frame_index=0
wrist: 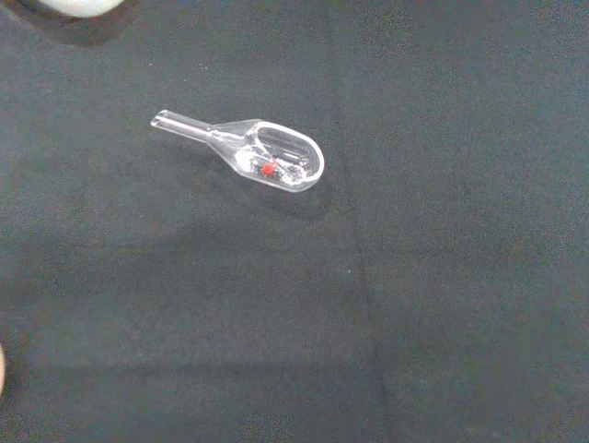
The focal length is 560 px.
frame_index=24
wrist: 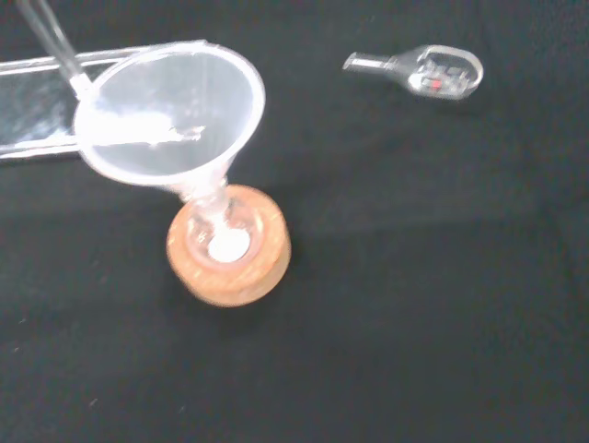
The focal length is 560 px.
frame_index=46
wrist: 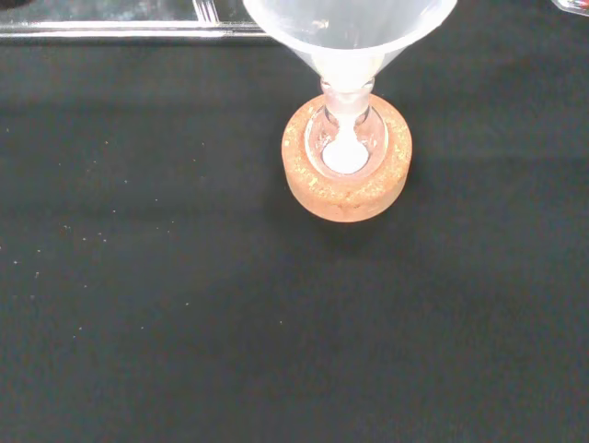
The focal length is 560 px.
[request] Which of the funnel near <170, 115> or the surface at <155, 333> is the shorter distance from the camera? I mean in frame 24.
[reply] The funnel near <170, 115>
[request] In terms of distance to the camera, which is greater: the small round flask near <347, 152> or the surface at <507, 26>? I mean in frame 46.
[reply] The surface at <507, 26>
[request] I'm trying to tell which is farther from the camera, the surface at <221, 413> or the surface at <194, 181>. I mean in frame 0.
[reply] The surface at <194, 181>
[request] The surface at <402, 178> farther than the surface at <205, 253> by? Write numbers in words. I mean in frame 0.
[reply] Fifty-one millimetres
